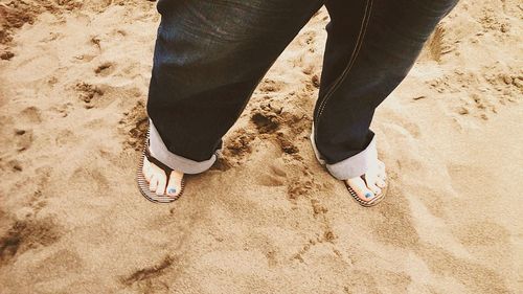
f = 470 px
**Question:** How far back from the lens is the flip flop at <145, 183>?
A: 109.2 centimeters
B: 157.3 centimeters
C: 75.8 centimeters
**Answer:** A

**Question:** From the camera's point of view, which is nearer: the surface at <390, 122> or the surface at <275, 248>?
A: the surface at <275, 248>
B: the surface at <390, 122>
**Answer:** A

**Question:** camera to the striped flip flop sole at <367, 202> distance pls
A: 62.5 centimeters
B: 112.1 centimeters
**Answer:** B

**Question:** From where this photo was taken, how far away is the flip flop strap at <157, 162>?
A: 28.7 centimeters
B: 69.8 centimeters
C: 44.7 centimeters
D: 109.0 centimeters
**Answer:** D

**Question:** Compute the depth of the surface at <505, 241> in camera coordinates.
A: 487.4 centimeters
B: 108.2 centimeters
C: 229.7 centimeters
D: 1034.3 centimeters
**Answer:** B

